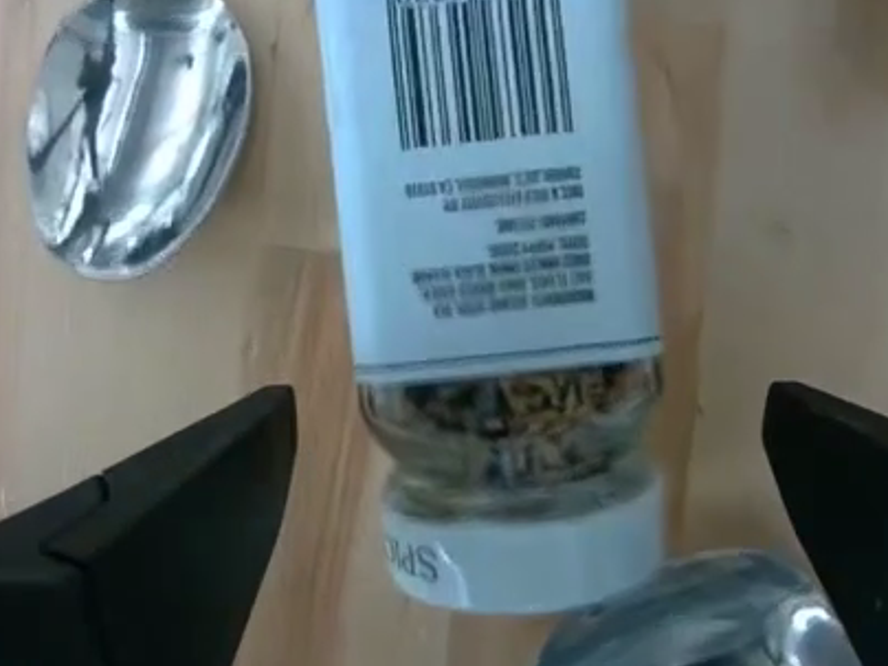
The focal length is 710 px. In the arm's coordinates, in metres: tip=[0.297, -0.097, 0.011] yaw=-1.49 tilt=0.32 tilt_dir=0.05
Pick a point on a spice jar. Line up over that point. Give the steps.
Spice jar: pixel (484, 216)
Spot straight below the gripper: (533, 412)
Error right in the image ~ -0.008 m
Error up in the image ~ 0.029 m
Image right, in the arm's axes = (cos(yaw), sin(yaw)) = (cos(-1.49), sin(-1.49)) = (0.081, -0.997)
Image up, in the arm's axes = (-sin(yaw), cos(yaw)) = (0.997, 0.081)
Move = error right * image right + error up * image up = -0.008 * (0.081, -0.997) + 0.029 * (0.997, 0.081) = (0.028, 0.010) m
New position = tip + move = (0.297, -0.097) + (0.028, 0.010) = (0.325, -0.087) m
Length of the move = sqrt(0.028**2 + 0.010**2) = 0.030 m
Already lined up (within 0.02 m)? 0.030 >= 0.02, so no
